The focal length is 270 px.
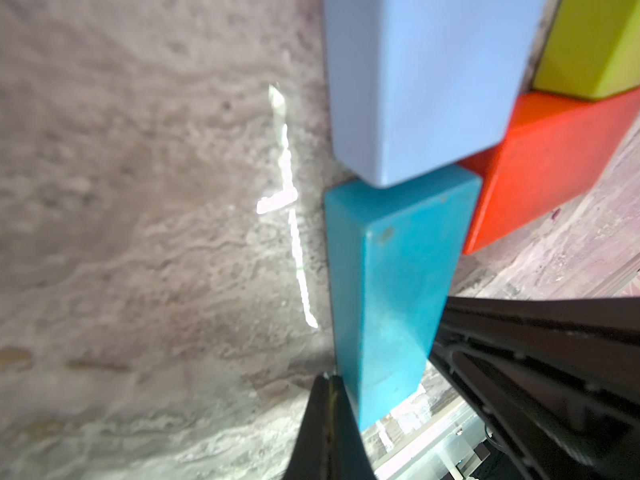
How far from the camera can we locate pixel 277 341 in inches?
2.85

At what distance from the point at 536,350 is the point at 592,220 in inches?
5.59

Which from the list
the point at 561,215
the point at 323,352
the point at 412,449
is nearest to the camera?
the point at 323,352

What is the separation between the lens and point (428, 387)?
0.566 feet

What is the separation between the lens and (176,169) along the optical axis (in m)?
0.040

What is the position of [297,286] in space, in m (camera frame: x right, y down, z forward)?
(-0.005, 0.010, 0.065)

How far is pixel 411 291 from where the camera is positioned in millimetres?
62

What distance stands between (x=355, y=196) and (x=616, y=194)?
0.200m

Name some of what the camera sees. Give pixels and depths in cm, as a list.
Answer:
- teal block (392, 290): 5.8 cm

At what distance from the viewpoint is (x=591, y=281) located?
26.5 cm

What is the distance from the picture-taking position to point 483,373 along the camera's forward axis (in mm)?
92

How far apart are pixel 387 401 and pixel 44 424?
0.090 meters

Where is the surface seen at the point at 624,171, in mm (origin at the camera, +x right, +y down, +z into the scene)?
(165, -35, 139)

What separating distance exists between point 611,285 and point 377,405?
18.81 inches

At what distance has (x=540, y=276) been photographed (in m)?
0.164

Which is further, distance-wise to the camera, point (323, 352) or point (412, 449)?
point (412, 449)

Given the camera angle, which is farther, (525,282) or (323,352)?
(525,282)

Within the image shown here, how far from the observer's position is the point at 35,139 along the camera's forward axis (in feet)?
0.104
